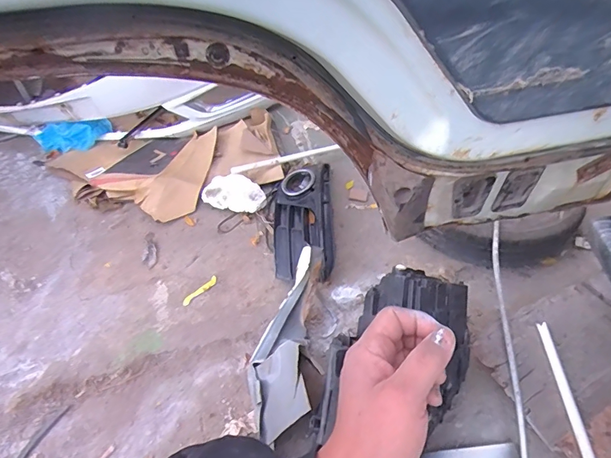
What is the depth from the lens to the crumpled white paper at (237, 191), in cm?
130.8
